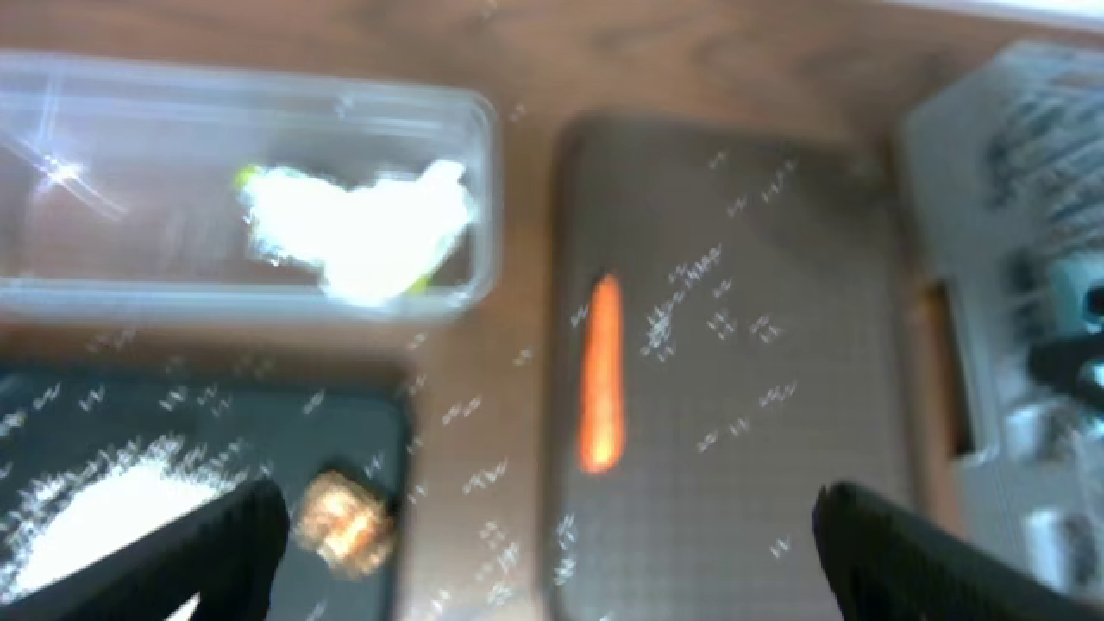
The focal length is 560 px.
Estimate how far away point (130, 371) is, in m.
0.358
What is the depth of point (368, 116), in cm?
35.4
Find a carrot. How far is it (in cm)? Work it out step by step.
Location: (599, 380)
Endpoints: (602, 278), (602, 471)
Size in pixels = 471 − 278 = 193 px
True size ≈ 13.8 cm
Depth = focal length × true size / size in pixels = 560 × 13.8 / 193 = 40.0 cm
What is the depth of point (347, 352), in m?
0.387
